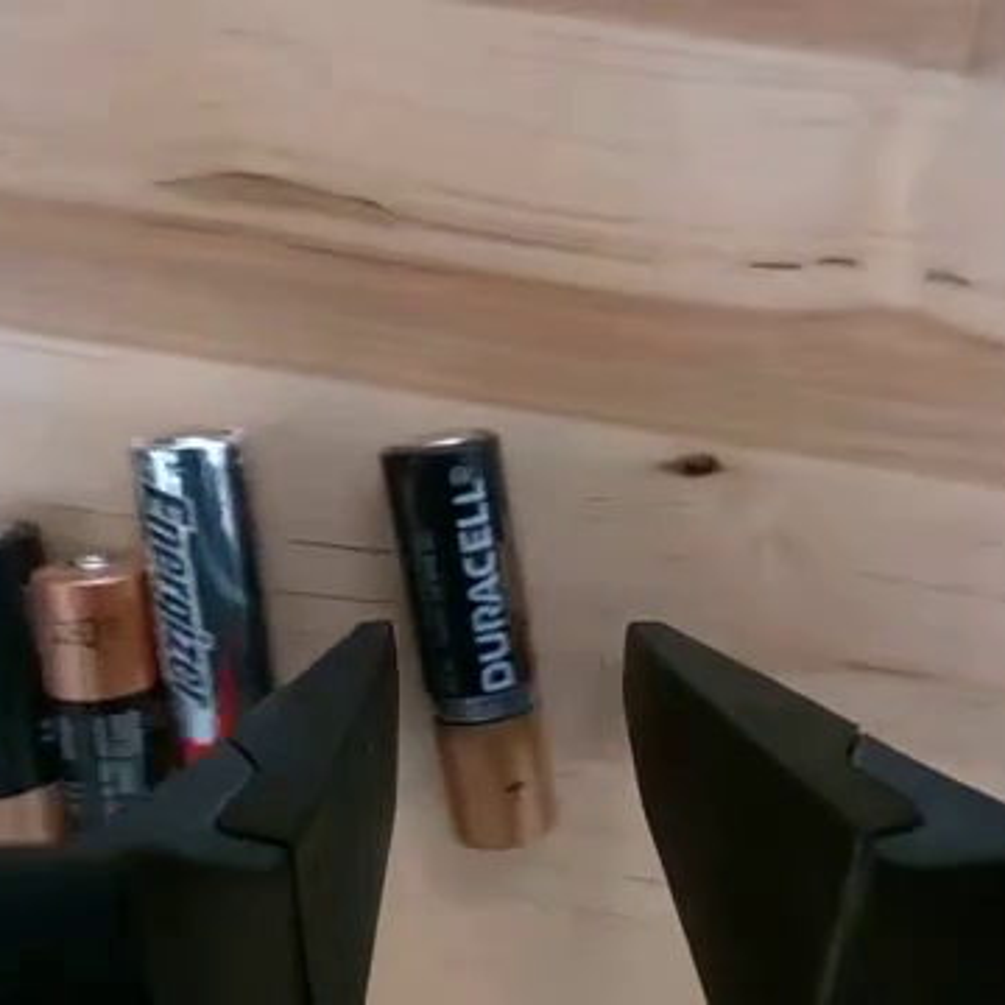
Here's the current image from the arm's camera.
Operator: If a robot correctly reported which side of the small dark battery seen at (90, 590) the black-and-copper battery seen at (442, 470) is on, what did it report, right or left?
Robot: Right
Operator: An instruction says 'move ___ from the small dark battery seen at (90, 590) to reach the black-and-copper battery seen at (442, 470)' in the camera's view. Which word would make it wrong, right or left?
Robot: Left
